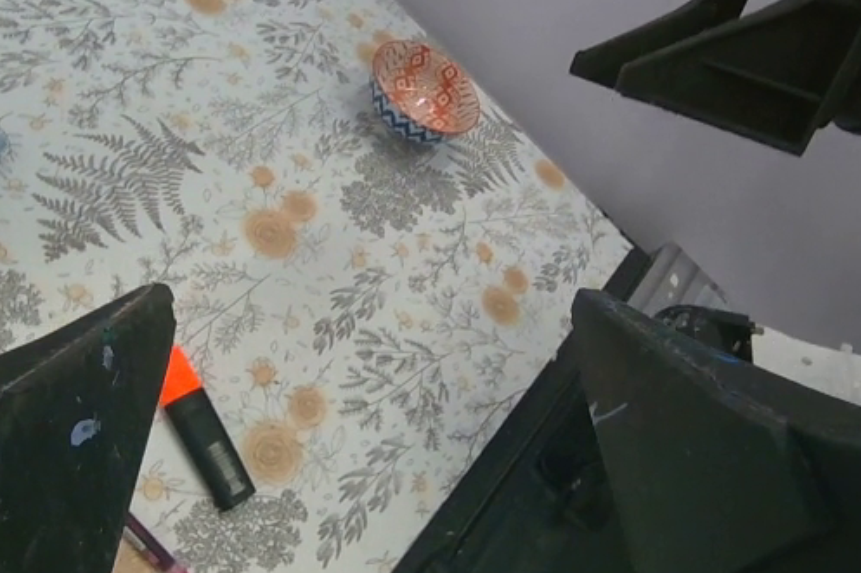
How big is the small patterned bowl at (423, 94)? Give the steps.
Actual size ≈ 11.6 cm
Edge pixels: (377, 50), (462, 134)
Apparent size = sqrt((462 - 377)^2 + (134 - 50)^2) = 120 px
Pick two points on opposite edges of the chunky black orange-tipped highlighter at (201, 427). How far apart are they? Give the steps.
Actual size ≈ 2.5 cm
Edge pixels: (180, 438), (219, 419)
Apparent size = sqrt((219 - 180)^2 + (438 - 419)^2) = 43 px
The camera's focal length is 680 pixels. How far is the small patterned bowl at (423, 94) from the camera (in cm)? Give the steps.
Distance from the camera = focal length * actual size / apparent size = 680 * 11.6 / 120 = 65.7 cm
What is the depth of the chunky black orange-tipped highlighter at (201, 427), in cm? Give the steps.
Distance from the camera = focal length * actual size / apparent size = 680 * 2.5 / 43 = 39.5 cm
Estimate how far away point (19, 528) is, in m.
0.09
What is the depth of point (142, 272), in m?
0.47
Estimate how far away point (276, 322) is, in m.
0.50
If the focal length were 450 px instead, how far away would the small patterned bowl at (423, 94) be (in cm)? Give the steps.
Distance from the camera = focal length * actual size / apparent size = 450 * 11.6 / 120 = 43.5 cm
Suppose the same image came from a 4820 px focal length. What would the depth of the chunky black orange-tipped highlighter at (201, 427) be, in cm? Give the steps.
Distance from the camera = focal length * actual size / apparent size = 4820 * 2.5 / 43 = 280.2 cm
